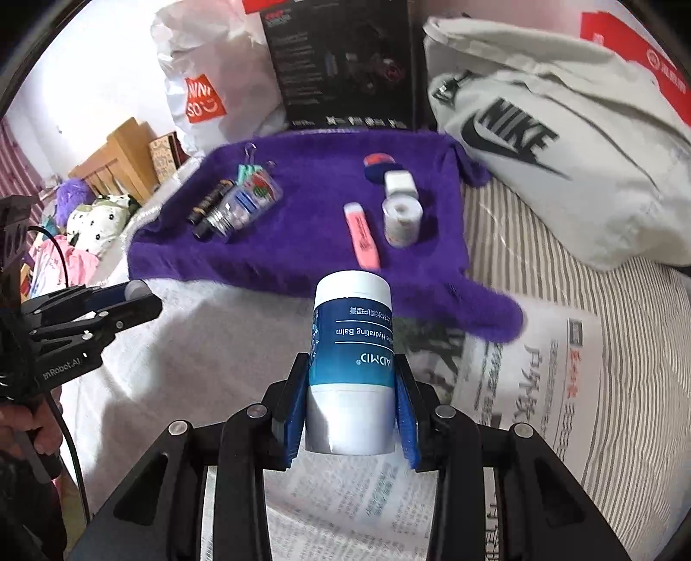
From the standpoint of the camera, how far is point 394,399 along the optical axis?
3.75 inches

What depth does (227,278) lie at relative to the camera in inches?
8.32

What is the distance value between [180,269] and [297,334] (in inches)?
5.61

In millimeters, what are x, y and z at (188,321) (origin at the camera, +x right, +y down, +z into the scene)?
(-147, 25, 208)

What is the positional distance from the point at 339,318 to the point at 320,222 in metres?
0.158

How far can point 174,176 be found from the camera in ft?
1.288

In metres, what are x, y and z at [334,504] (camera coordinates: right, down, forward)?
(-0.009, 0.123, 0.119)

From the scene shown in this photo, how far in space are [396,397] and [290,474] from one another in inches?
3.81

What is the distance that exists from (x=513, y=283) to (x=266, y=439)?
202 mm

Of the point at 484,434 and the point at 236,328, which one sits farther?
the point at 236,328

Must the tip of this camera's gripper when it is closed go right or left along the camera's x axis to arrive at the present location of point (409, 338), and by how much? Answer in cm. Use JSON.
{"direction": "right", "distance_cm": 3.9}

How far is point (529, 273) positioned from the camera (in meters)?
0.189

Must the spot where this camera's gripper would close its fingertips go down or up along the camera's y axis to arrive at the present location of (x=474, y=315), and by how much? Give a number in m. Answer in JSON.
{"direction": "up", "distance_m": 0.023}

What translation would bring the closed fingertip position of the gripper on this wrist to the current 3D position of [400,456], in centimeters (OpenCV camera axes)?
(2.8, 6.0, 0.5)

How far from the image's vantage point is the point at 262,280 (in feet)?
0.646

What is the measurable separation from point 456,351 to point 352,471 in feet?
0.335

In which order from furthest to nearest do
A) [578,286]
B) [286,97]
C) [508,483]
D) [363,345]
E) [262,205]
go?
[286,97]
[262,205]
[578,286]
[363,345]
[508,483]

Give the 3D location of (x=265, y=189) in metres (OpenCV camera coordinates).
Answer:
(-0.087, -0.107, 0.247)

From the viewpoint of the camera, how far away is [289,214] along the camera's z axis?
25.4cm

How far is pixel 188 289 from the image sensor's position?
229 millimetres

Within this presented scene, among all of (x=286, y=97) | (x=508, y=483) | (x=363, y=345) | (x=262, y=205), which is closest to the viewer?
(x=508, y=483)

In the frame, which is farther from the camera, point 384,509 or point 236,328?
point 236,328

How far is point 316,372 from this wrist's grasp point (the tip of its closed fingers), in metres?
0.036

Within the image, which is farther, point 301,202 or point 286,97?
point 286,97

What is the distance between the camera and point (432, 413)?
0.077 m

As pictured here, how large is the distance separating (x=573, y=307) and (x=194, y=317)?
1.092 feet

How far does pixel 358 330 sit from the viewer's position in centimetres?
10.1
